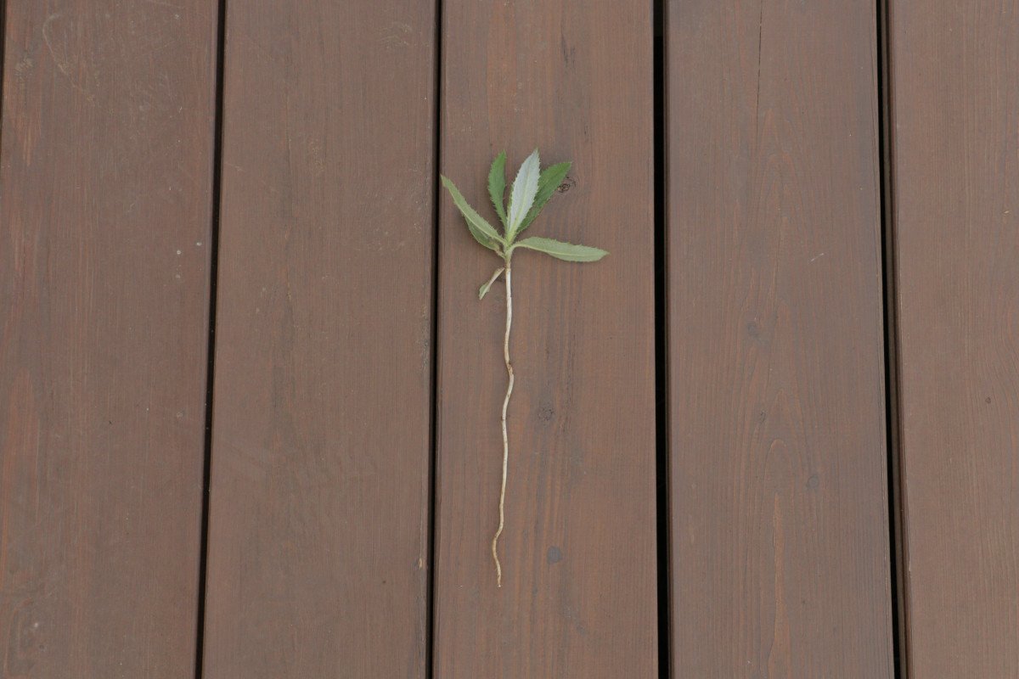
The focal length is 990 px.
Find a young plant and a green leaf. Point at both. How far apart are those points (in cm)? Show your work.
Young plant: pixel (503, 246), depth ≈ 55.4 cm
Green leaf: pixel (561, 249), depth ≈ 55.5 cm
Gap in the image plane ≈ 3.2 cm
Depth gap = 55.5 - 55.4 = 0.1 cm
Straight-line distance = sqrt(gap in the image plane^2 + depth gap^2) = sqrt(3.2^2 + 0.1^2) = 3.2 cm
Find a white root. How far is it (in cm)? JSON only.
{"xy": [504, 435], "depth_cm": 55.6}
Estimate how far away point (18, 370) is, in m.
0.571
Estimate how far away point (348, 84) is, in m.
0.579
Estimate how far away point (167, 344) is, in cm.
57.4
